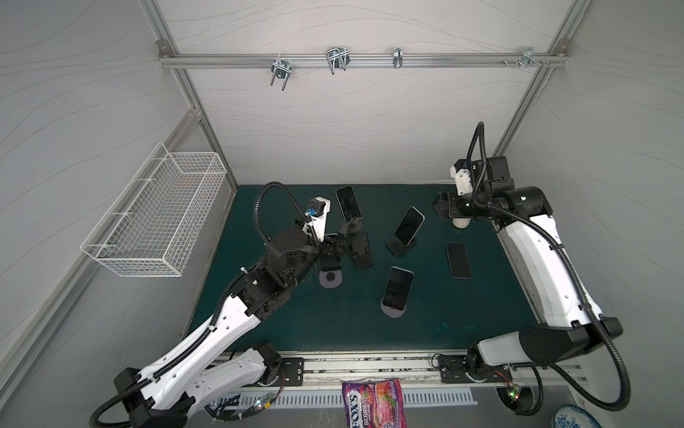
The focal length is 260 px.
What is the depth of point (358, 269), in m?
0.959
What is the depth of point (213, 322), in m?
0.443
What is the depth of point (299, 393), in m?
0.728
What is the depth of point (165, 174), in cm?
75.9
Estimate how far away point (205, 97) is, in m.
0.935
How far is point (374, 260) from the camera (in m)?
0.991
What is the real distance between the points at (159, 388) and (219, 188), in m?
0.523
